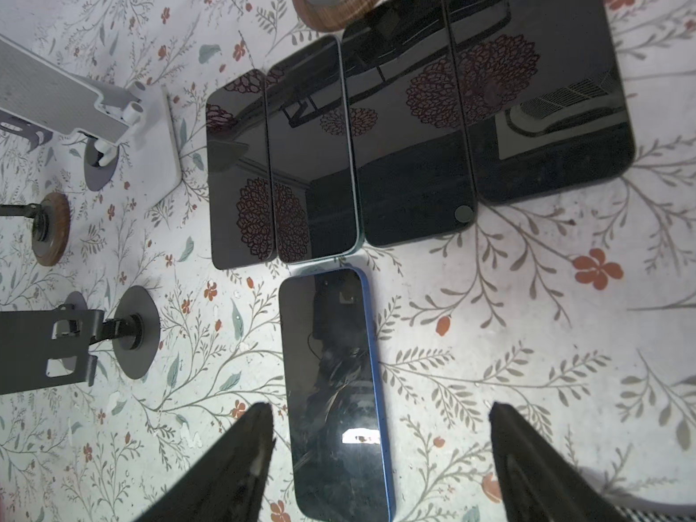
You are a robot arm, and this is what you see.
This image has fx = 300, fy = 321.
How far is the blue phone at (337, 393) from the end of the gripper fingers? Tell me briefly. Answer: It measures 104 mm.
